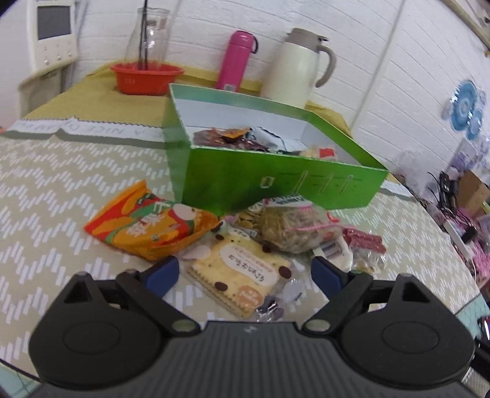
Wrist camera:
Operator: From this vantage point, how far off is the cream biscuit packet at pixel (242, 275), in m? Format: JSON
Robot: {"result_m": 0.149}
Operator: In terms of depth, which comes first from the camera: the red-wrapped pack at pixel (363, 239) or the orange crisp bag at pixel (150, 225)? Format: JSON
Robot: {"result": "orange crisp bag"}
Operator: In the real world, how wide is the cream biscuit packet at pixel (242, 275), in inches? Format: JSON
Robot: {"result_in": 2.1}
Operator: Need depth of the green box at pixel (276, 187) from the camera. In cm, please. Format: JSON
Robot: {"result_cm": 21.1}
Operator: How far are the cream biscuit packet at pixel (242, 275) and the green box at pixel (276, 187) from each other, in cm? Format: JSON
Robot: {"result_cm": 9.4}
